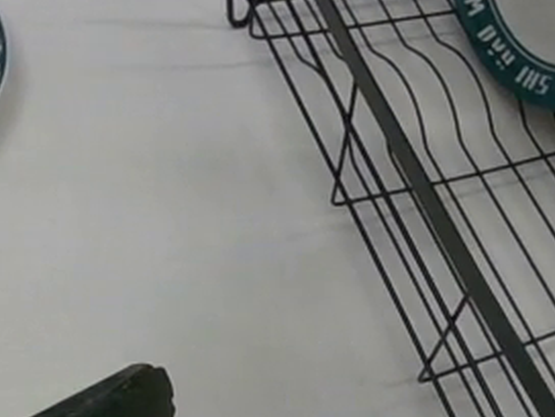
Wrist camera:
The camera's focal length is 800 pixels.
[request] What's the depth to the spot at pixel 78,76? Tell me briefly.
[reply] 53.3 centimeters from the camera.
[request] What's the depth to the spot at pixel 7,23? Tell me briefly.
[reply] 55.0 centimeters from the camera.
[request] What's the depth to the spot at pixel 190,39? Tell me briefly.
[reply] 56.4 centimeters from the camera.
